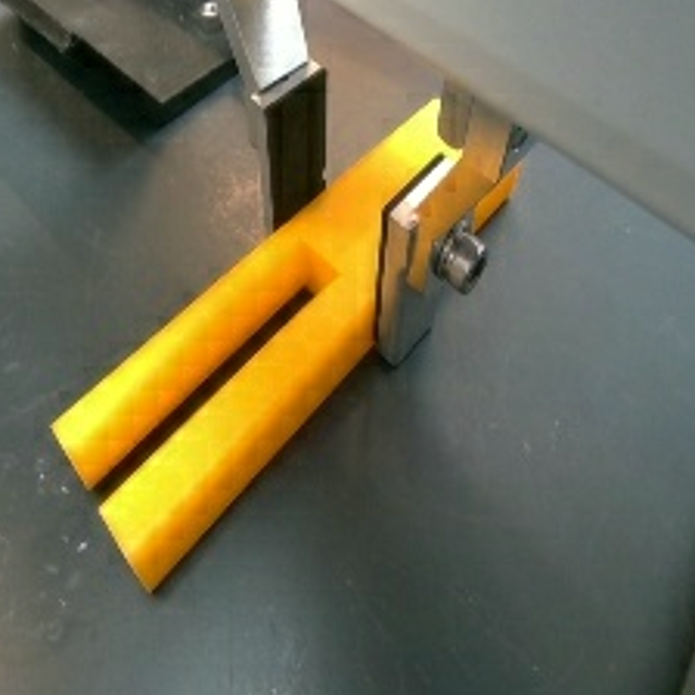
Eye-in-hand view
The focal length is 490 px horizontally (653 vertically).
Between the surface at x=72, y=63 and the surface at x=35, y=643, which is at greater depth?
Answer:
For the surface at x=72, y=63 versus the surface at x=35, y=643, the deeper object is the surface at x=72, y=63.
Find the depth of the surface at x=203, y=246. (Unit: inches)
Answer:
From where the picture was taken, the surface at x=203, y=246 is about 6.3 inches away.
Straight-line distance, the surface at x=280, y=439 to the surface at x=72, y=63 in inches?
Answer:
A straight line from the surface at x=280, y=439 to the surface at x=72, y=63 would be 7.2 inches long.
The surface at x=280, y=439 — depth in inches?
Answer:
The surface at x=280, y=439 sits 4.8 inches from the camera.
